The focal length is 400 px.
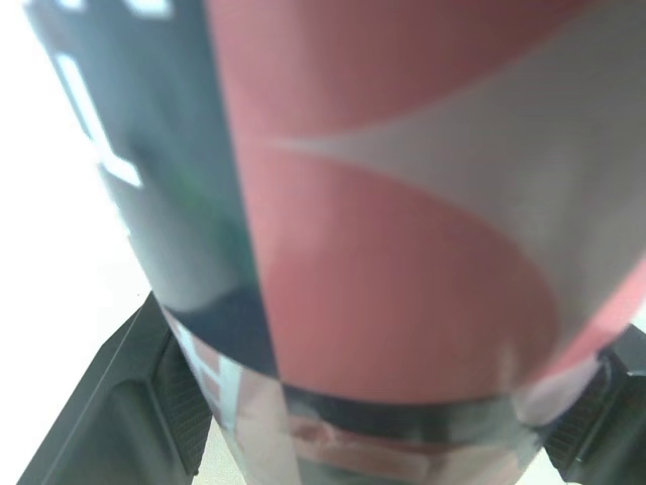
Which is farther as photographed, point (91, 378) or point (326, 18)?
point (91, 378)

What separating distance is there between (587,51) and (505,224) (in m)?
0.017

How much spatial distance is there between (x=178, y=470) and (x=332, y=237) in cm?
5.2

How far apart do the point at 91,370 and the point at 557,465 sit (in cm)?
7.8

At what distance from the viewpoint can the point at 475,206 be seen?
0.041m

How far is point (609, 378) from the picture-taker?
2.30 inches

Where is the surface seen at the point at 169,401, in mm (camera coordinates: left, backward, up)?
(24, -62, -25)

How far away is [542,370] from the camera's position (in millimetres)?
55

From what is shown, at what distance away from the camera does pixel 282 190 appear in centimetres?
4.2

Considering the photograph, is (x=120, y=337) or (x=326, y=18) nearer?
(x=326, y=18)

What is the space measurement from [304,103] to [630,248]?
0.140ft

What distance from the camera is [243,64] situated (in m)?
0.037

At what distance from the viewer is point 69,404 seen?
0.184 feet

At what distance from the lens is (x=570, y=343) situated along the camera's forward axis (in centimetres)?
5.4

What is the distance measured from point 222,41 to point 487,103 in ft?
0.082

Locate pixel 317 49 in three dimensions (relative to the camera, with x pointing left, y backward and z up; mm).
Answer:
(1, -35, 17)

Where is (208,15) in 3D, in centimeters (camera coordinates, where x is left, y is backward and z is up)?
(1.0, -3.4, 2.0)

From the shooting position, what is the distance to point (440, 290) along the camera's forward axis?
45 millimetres

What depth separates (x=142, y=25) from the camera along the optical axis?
3.7 centimetres
